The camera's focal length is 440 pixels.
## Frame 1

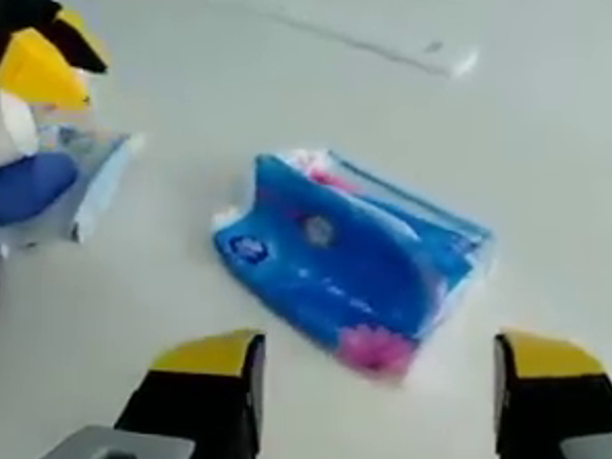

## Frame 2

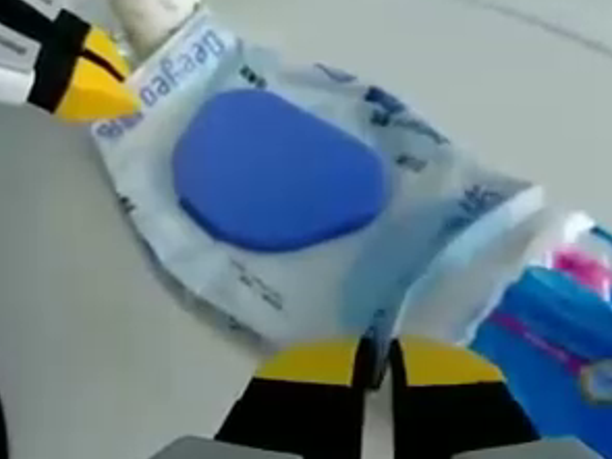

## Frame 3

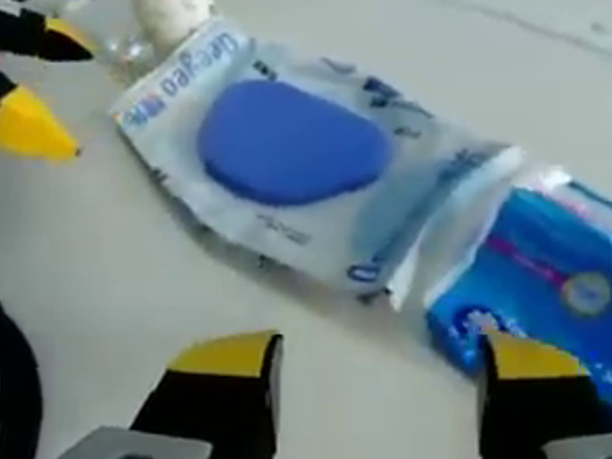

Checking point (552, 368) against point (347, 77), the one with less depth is point (552, 368).
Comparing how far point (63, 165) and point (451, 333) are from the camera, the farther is point (63, 165).
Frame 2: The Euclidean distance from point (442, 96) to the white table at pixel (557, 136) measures 64 millimetres.
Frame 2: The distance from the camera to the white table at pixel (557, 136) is 187 millimetres.
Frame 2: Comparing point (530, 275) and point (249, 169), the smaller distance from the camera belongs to point (530, 275).
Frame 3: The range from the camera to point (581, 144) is 200 millimetres.
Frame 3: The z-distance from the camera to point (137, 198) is 224 millimetres.
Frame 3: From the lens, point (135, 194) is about 225 millimetres away.
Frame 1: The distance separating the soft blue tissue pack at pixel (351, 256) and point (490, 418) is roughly 110 millimetres.
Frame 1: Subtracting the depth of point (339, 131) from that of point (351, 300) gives -99 millimetres.
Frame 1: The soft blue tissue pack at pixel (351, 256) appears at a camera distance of 232 millimetres.
